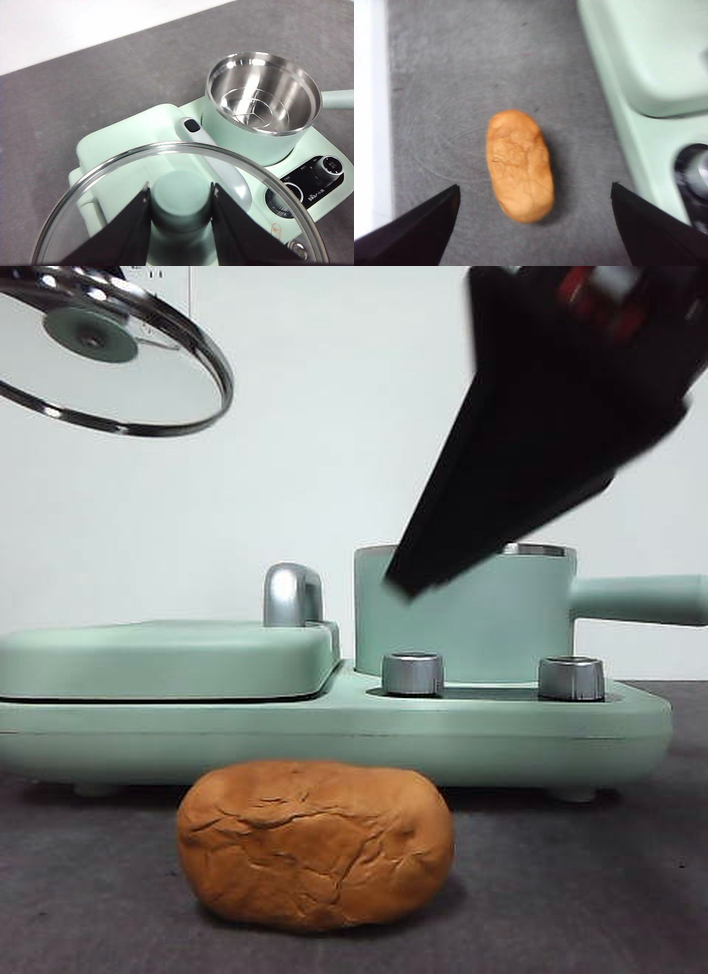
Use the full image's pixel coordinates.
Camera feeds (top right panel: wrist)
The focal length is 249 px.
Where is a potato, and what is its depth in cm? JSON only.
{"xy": [519, 165], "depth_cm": 19.3}
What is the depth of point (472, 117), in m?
0.254
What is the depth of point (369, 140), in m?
0.241
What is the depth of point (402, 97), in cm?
25.7
